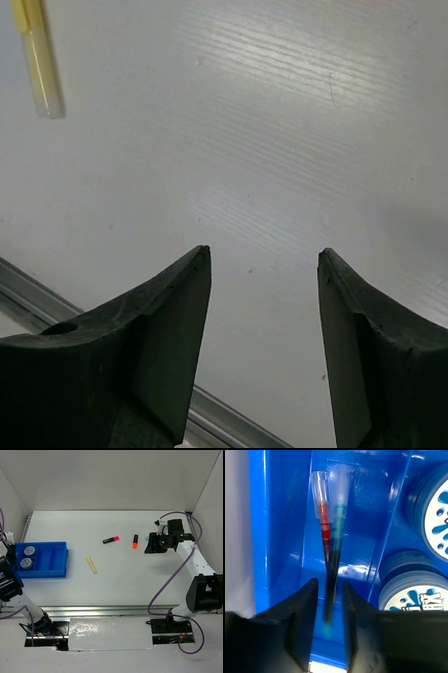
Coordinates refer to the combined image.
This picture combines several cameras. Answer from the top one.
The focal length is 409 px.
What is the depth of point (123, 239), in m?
0.376
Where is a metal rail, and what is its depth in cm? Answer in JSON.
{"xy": [0, 280], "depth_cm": 46.9}
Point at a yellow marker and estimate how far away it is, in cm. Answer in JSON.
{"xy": [34, 48], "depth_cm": 35.4}
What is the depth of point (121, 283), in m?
0.390
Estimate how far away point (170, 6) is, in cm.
30.6
